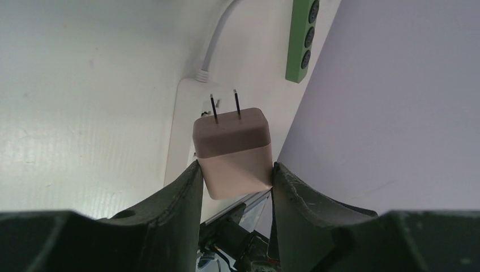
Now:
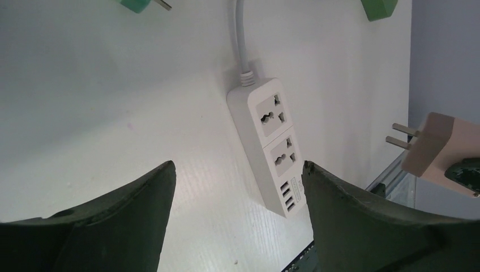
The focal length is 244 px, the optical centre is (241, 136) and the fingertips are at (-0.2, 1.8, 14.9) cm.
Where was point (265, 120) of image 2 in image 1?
[203, 115]
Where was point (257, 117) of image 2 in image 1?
[199, 110]
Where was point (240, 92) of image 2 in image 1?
[192, 83]
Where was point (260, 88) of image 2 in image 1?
[209, 88]
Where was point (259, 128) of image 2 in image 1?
[196, 120]
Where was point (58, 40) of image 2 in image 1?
out of view
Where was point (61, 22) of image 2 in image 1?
out of view
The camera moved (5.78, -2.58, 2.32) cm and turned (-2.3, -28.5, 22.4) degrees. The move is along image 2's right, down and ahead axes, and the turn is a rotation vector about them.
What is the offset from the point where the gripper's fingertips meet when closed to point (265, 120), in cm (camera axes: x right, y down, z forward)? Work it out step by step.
In image 1: (203, 115)
Lens distortion: small
Without the rotation = (203, 115) rotated by (2.3, 28.5, -22.4) degrees = (317, 96)
Shift in x = 317 - 265 = 52 px
Pixels from centre = 317 - 241 = 76 px
Depth = (focal length × move right - pixels from centre × move ahead) / shift = (244 × 5.78 - 76 × 2.32) / 52 = (1410.32 - 176.32) / 52 = 1234 / 52 = 23.7 cm
Right of the camera = (x - centre x) × depth / focal length = (265 - 241) × 23.7 / 244 = 2.3 cm
Down from the camera = (y - centre y) × depth / focal length = (120 - 136) × 23.7 / 244 = -1.6 cm
From the fingertips = (right, down, depth) - fingertips = (2.3, -1.6, 23.7) - (-0.2, 1.8, 14.9) = (2.5, -3.4, 8.8) cm
If I closed now, would that point be between the fingertips? no
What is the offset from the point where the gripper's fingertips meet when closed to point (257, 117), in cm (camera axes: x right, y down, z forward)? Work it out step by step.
In image 1: (199, 110)
Lens distortion: small
Without the rotation = (199, 110) rotated by (2.3, 28.5, -22.4) degrees = (311, 93)
Shift in x = 311 - 257 = 54 px
Pixels from centre = 311 - 241 = 70 px
Depth = (focal length × move right - pixels from centre × move ahead) / shift = (244 × 5.78 - 70 × 2.32) / 54 = (1410.32 - 162.4) / 54 = 1247.92 / 54 = 23.1 cm
Right of the camera = (x - centre x) × depth / focal length = (257 - 241) × 23.1 / 244 = 1.5 cm
Down from the camera = (y - centre y) × depth / focal length = (117 - 136) × 23.1 / 244 = -1.8 cm
From the fingertips = (right, down, depth) - fingertips = (1.5, -1.8, 23.1) - (-0.2, 1.8, 14.9) = (1.7, -3.6, 8.2) cm
If I closed now, would that point be between the fingertips? no
